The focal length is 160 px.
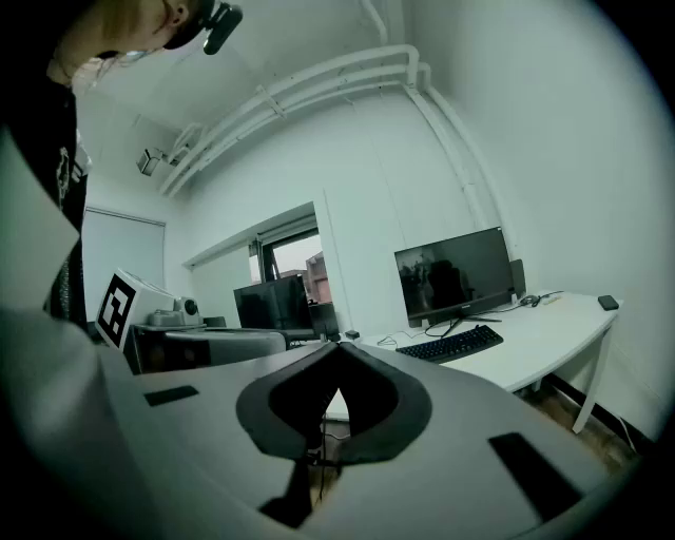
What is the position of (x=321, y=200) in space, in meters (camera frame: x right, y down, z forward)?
(-0.135, -0.501, 1.172)

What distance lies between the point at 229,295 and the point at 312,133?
6.415ft

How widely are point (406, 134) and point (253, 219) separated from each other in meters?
1.533

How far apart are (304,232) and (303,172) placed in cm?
55.3

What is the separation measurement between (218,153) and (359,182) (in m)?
1.700

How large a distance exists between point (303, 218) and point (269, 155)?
2.645 feet

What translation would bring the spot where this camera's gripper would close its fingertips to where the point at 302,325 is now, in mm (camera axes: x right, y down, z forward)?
(-206, 293, 782)

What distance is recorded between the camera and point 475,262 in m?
0.675

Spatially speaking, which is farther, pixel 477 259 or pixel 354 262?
pixel 354 262

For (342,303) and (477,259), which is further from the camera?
(342,303)

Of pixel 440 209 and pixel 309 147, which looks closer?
pixel 440 209

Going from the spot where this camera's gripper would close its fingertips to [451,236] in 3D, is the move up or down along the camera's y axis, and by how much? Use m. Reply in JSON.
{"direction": "up", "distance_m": 0.249}

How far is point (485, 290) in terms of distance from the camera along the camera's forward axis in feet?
2.137

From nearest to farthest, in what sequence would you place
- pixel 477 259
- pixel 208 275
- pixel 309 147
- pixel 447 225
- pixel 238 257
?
pixel 477 259 → pixel 447 225 → pixel 309 147 → pixel 238 257 → pixel 208 275

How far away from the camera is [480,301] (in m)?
0.659

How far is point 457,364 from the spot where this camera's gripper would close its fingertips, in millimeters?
621

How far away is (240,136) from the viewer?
1255 millimetres

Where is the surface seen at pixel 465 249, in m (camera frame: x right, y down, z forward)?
(0.651, -0.086, 0.693)

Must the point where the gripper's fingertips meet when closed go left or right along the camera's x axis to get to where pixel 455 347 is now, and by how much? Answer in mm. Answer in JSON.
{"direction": "right", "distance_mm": 467}

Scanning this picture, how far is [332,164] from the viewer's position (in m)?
1.179

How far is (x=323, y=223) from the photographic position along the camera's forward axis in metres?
1.156

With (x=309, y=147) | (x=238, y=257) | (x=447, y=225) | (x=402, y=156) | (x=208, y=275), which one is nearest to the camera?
(x=447, y=225)

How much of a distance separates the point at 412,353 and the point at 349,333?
0.397 m

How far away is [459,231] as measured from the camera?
915 millimetres

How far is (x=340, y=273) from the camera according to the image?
111.2 cm

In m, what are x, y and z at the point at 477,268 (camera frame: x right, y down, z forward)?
(0.711, 0.012, 0.671)

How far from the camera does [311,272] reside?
59.95 inches
